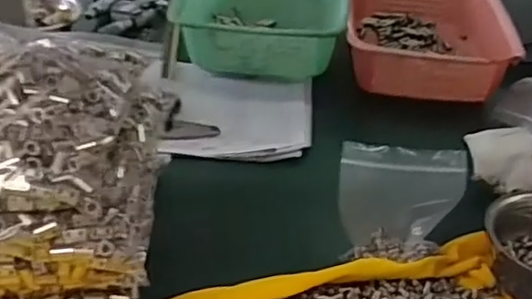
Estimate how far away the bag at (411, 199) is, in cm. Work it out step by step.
Endpoints: (338, 188), (466, 188)
Physical span ≈ 10.5 cm
Apparent span = 466 - 338 = 128 px
Focal length ≈ 640 px
Depth = focal length * physical span / apparent span = 640 * 10.5 / 128 = 52.5 cm
